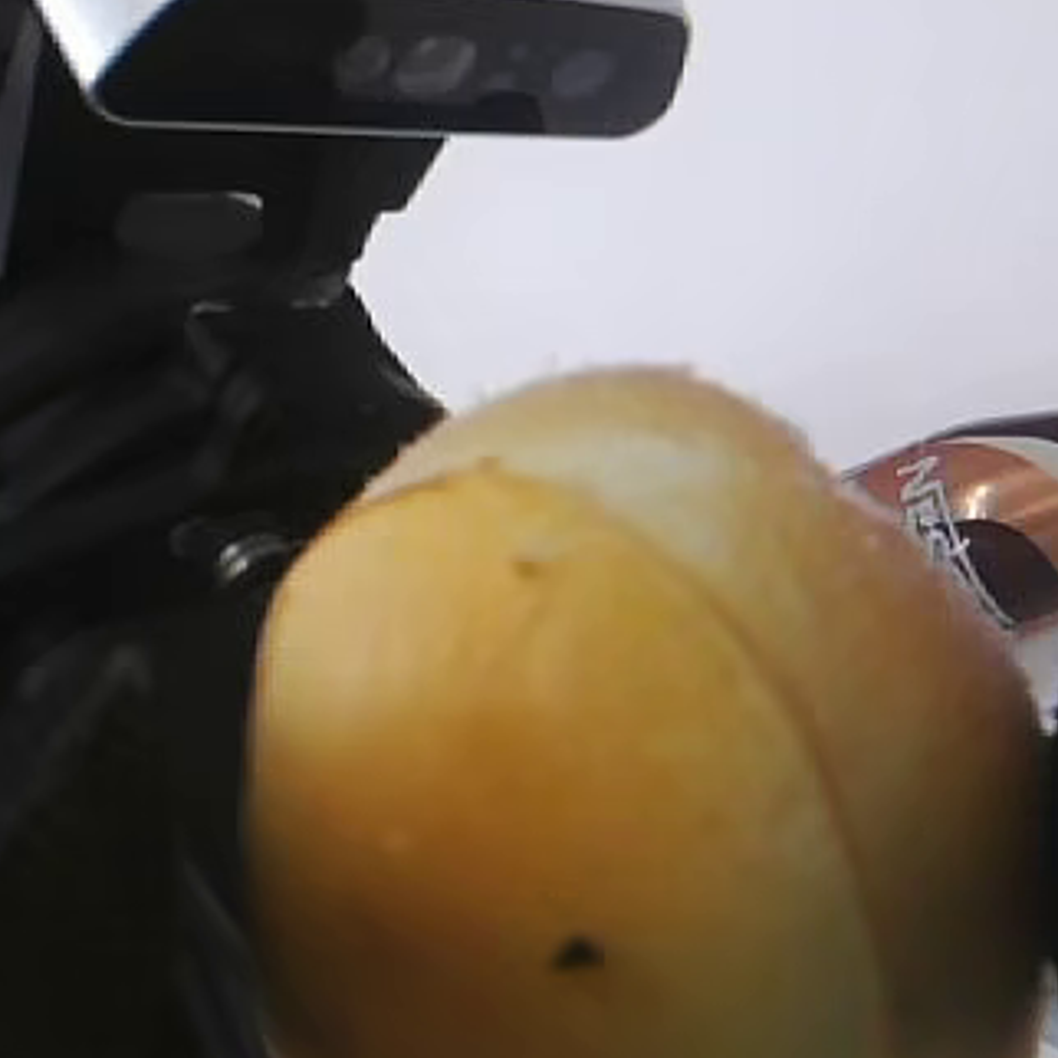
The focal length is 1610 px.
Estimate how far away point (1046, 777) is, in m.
0.114
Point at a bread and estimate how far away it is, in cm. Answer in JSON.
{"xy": [645, 767], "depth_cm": 9.4}
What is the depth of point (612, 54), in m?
0.161
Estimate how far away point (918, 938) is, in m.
0.098
